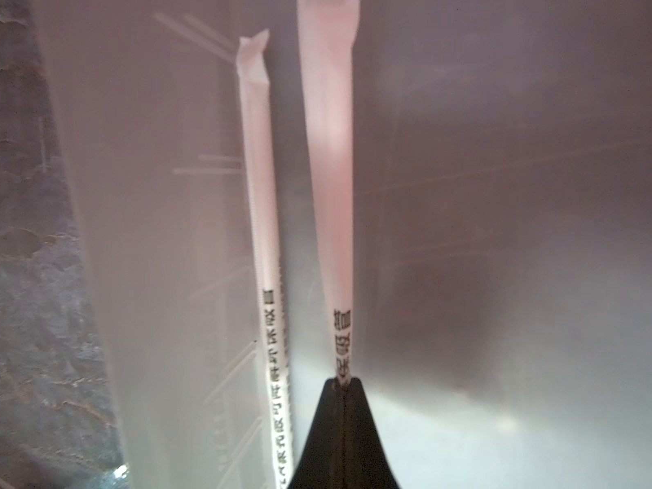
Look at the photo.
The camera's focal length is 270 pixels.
Judging by eye, the storage box @ (527, 212) is 7.7 centimetres from the camera.
Judging by eye, the point at (558, 360) is 8.3 centimetres from the camera.
Judging by eye, the point at (553, 314) is 8.0 centimetres from the camera.
